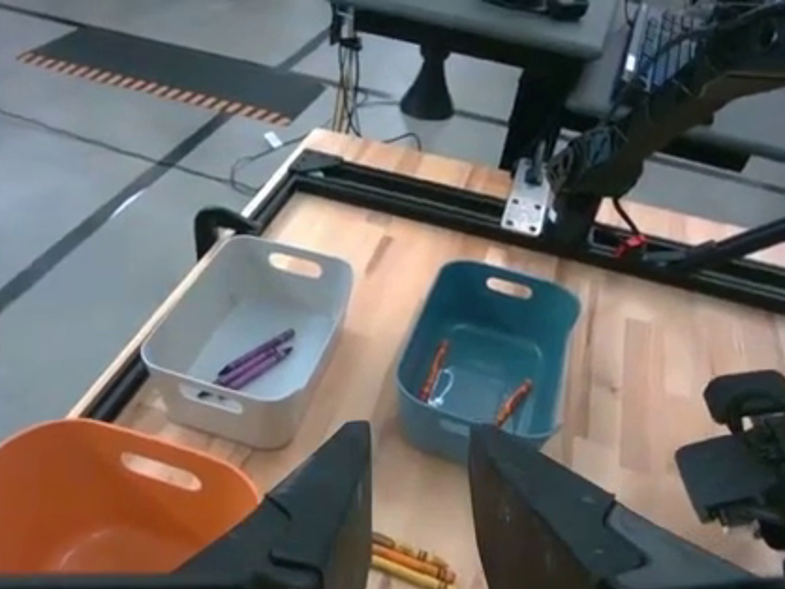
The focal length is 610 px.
The gripper's remaining advance to be level with the yellow crayon at column 419, row 582 is 0.28 meters.
Going by the hand-eye camera, the hand must shift toward the yellow crayon at column 419, row 582 down.
According to the wrist camera, the orange bin at column 85, row 498 sits relative to the claw's center line at 0.20 meters down.
The orange bin at column 85, row 498 lies to the gripper's left.
For the fingertips to be even with the orange bin at column 85, row 498, the arm must advance 0.28 meters.
